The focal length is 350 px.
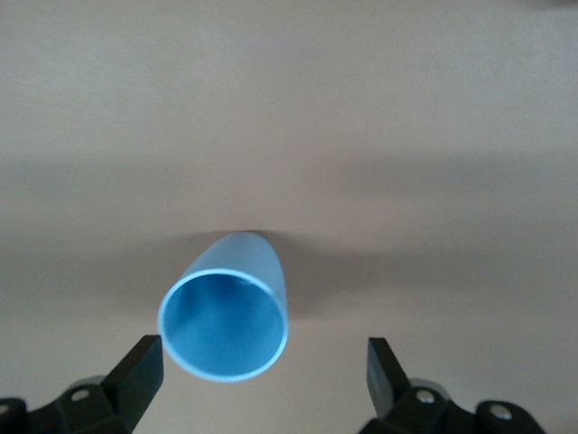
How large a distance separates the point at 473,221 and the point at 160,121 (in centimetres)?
27.6

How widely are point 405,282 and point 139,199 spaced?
247mm

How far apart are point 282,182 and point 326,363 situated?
7.35 inches

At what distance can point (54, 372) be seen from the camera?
1.151ft

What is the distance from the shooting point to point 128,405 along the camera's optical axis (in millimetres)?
118

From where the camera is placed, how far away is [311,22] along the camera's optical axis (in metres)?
0.257

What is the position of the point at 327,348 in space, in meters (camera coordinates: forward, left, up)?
(0.341, -0.035, -0.127)

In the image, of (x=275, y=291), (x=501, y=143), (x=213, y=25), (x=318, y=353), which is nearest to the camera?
(x=275, y=291)

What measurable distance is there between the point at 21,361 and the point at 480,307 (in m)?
0.454

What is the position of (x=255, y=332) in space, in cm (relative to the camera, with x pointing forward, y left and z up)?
(26.3, 2.7, -8.6)

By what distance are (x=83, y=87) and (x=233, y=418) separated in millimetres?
344

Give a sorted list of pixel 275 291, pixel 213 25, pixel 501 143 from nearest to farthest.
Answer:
pixel 275 291, pixel 213 25, pixel 501 143

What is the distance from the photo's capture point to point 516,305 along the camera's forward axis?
326 mm

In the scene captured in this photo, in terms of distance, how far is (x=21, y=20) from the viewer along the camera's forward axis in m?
0.258

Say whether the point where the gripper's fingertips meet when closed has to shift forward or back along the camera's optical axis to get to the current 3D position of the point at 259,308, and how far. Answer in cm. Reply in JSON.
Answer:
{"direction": "forward", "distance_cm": 12.4}

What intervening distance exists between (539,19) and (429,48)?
8.1 centimetres

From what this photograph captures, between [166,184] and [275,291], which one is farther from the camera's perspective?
[166,184]

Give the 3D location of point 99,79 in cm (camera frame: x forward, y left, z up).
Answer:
(27.0, 14.9, 10.8)

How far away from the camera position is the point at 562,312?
1.077ft

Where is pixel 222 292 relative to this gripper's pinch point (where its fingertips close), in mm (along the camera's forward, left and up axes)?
(138, 48, -4)

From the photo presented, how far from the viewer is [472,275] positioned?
317 millimetres

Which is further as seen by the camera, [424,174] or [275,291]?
[424,174]

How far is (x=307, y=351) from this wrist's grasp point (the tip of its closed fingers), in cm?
19.3

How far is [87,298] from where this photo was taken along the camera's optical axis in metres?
0.326

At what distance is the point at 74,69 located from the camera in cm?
26.7

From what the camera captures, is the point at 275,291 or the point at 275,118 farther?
the point at 275,118

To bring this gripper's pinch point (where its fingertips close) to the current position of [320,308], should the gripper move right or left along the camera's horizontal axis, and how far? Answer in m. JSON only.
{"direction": "right", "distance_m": 0.038}
